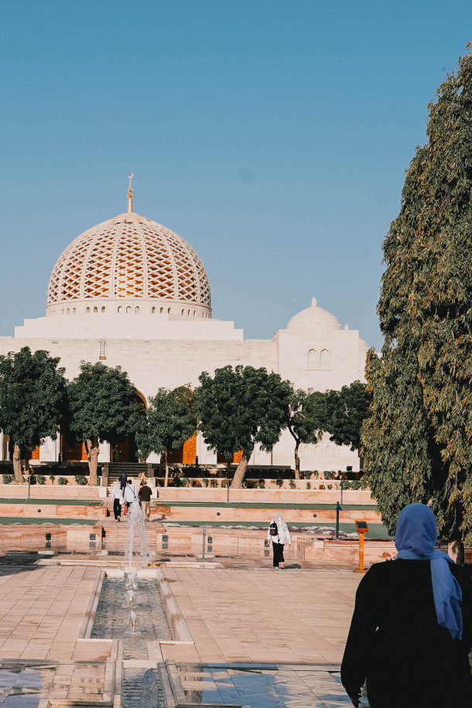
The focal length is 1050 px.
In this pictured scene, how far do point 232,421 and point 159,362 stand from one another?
1183cm

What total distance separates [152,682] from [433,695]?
3.65 m

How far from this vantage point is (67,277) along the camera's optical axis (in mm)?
58962

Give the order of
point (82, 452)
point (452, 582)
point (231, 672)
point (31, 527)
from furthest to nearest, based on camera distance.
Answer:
point (82, 452)
point (31, 527)
point (231, 672)
point (452, 582)

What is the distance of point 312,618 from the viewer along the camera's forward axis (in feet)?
36.2

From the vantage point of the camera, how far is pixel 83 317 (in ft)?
180

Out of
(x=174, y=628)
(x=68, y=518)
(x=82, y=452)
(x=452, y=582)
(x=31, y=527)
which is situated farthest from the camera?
(x=82, y=452)

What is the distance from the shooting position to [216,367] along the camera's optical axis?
47.7 m

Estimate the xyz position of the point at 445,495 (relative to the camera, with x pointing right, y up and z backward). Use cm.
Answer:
(303, -205, -1528)

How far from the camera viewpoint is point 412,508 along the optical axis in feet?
13.7

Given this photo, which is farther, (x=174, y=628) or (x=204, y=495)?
(x=204, y=495)

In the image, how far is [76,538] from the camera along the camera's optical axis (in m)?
20.6

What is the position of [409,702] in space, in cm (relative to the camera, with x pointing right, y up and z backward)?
(66, -133, -398)

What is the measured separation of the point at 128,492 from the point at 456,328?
42.5 ft

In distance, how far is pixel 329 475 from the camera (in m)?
45.9

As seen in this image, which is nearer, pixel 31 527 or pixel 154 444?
pixel 31 527

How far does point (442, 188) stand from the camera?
14683 mm

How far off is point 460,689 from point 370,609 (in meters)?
0.45

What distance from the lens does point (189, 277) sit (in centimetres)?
5887

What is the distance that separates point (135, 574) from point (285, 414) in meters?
26.3

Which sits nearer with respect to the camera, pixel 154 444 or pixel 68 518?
pixel 68 518

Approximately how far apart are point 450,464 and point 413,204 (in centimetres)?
417

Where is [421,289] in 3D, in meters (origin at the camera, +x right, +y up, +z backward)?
(2.54, 0.88, -14.53)
